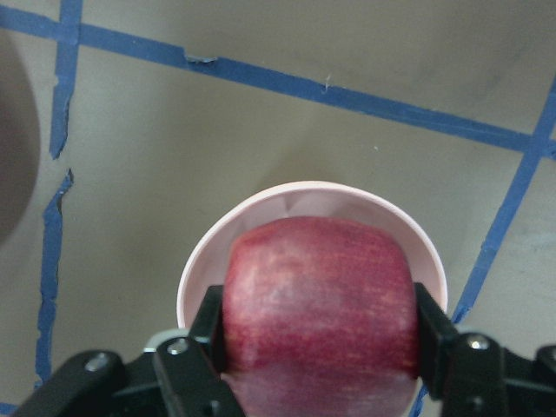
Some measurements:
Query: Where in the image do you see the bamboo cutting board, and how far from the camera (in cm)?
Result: No bamboo cutting board in view.
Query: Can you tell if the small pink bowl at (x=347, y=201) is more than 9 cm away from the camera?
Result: Yep.
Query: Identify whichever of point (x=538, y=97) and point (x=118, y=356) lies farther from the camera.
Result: Point (x=538, y=97).
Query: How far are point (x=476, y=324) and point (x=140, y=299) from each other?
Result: Roughly 20.3 cm.
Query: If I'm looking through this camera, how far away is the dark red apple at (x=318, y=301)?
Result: Roughly 12.6 cm.
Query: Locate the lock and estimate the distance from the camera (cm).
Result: Not in the image.
